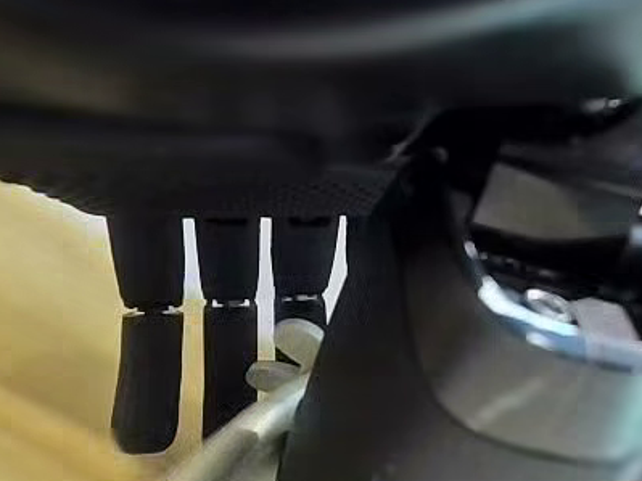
**Question:** For this image, is the spot at pixel (x=367, y=243) less than 50 mm away from the camera?
A: Yes
B: No
**Answer:** B

**Question:** For this image, is the spot at pixel (x=372, y=464) less than 110 mm away from the camera?
A: Yes
B: No
**Answer:** A

**Question:** For this image, is the spot at pixel (x=576, y=42) less than 30 mm away from the camera?
A: Yes
B: No
**Answer:** B

**Question:** For this image, is the spot at pixel (x=596, y=290) less than 30 mm away from the camera?
A: Yes
B: No
**Answer:** B

